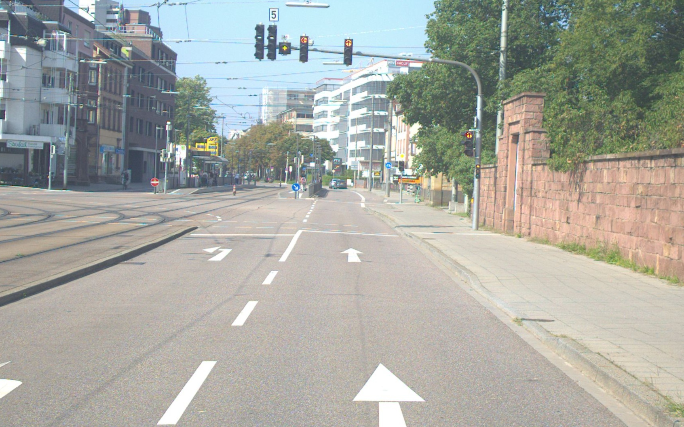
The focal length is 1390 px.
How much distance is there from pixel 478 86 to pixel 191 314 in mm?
37857

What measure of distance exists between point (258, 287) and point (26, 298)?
398cm

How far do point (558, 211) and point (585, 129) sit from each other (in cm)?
444

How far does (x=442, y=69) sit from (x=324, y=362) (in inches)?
1709

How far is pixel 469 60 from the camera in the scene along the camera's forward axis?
5334 centimetres

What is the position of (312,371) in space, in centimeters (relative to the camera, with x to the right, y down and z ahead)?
(-25, 130, 1148)

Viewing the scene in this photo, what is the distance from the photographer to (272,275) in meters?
22.9

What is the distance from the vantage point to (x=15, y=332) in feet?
46.9

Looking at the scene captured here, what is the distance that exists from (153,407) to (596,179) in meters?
19.9

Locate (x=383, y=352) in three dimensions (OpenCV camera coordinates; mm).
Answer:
(380, 1264, 12639)

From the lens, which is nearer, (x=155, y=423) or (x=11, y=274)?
(x=155, y=423)

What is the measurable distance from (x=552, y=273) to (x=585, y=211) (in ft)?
24.9

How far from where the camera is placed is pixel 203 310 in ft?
54.7

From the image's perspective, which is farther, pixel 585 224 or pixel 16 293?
pixel 585 224

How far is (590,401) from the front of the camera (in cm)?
996

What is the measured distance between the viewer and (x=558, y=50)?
173 feet

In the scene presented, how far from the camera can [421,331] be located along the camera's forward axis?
569 inches

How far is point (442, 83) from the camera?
55.2 meters

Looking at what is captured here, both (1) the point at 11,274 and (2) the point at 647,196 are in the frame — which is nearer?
(1) the point at 11,274

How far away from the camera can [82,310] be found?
53.9ft

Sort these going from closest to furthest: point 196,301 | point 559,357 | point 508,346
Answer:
point 559,357, point 508,346, point 196,301

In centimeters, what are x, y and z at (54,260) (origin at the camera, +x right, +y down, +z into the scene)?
(-495, 81, 2380)

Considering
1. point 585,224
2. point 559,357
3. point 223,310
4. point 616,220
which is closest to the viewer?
point 559,357
